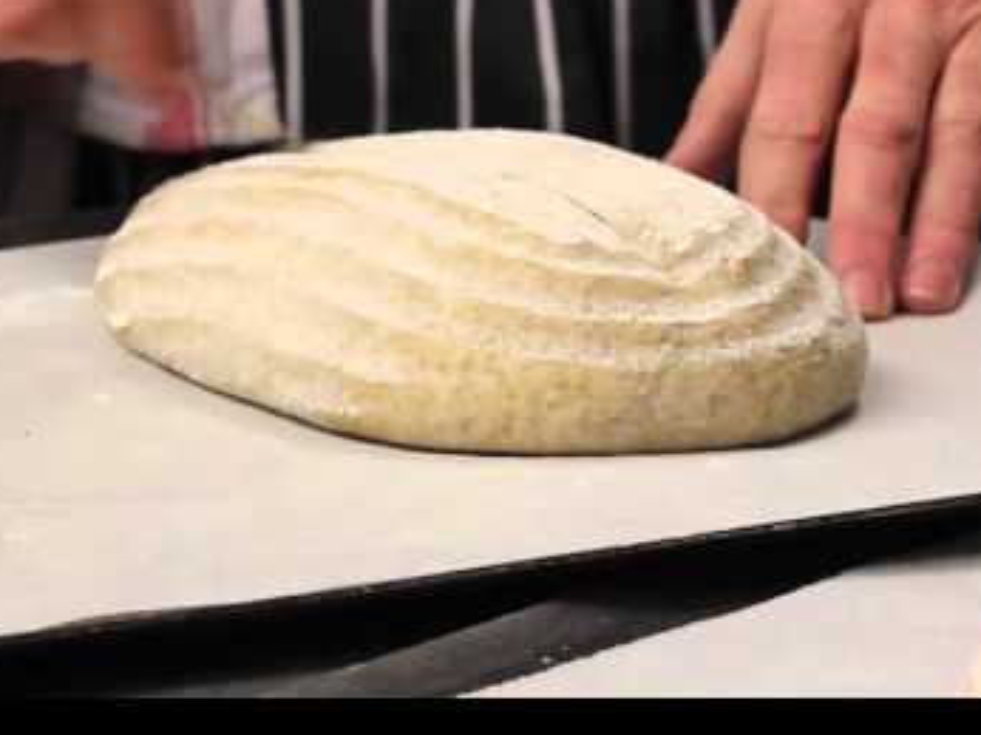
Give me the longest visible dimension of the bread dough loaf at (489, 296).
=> 0.24 metres
